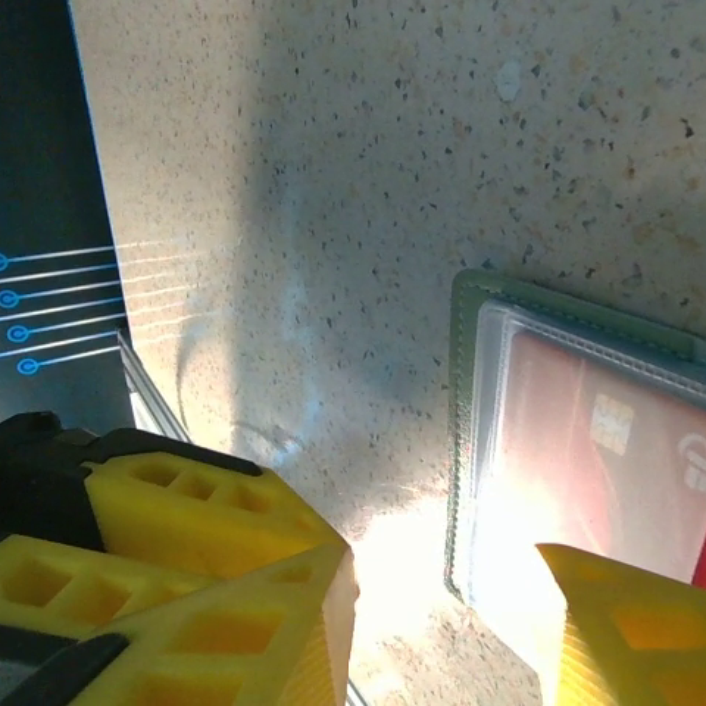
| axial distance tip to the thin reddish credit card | 2.4 cm |
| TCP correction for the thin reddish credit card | right 3.4 cm / up 0.3 cm |
